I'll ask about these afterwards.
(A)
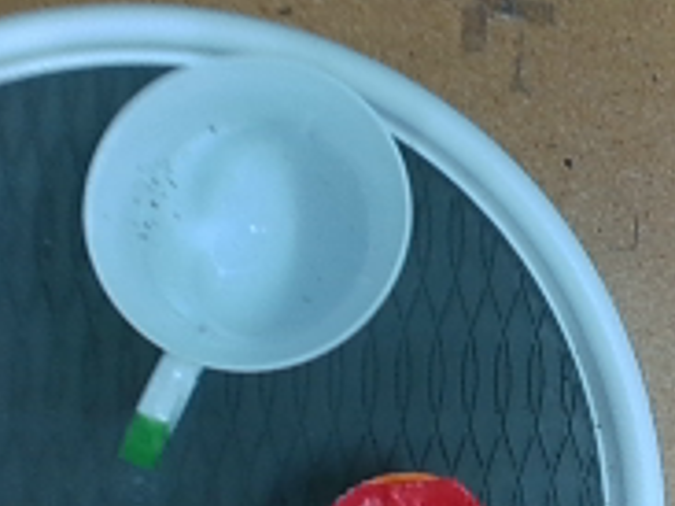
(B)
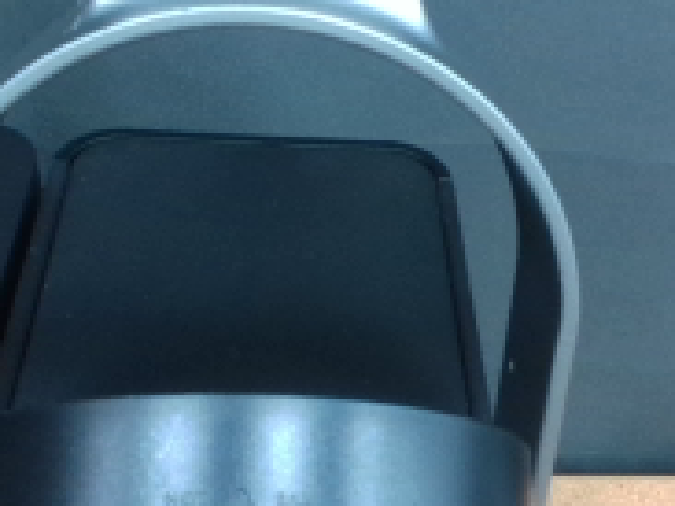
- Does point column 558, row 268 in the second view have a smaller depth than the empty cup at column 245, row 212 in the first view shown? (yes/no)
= yes
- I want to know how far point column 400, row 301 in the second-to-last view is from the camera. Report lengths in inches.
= 13.2
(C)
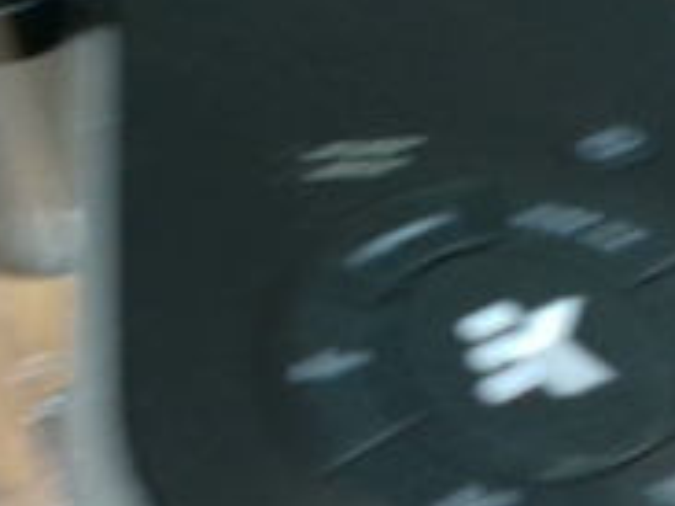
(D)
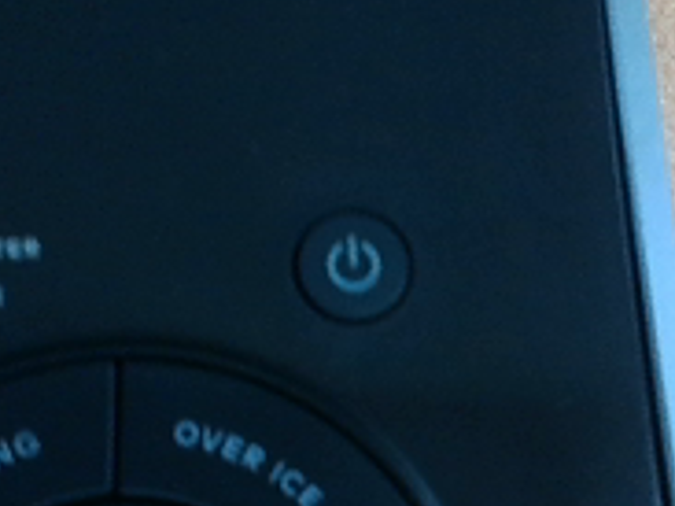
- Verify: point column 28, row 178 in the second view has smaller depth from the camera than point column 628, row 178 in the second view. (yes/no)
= yes
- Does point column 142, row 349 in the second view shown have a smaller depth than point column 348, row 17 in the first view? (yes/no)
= yes
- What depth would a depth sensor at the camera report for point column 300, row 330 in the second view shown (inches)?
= 11.5
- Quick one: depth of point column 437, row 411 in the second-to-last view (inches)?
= 5.4
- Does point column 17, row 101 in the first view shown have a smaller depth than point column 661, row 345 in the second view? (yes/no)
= yes
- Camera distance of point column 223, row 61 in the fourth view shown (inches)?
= 4.8
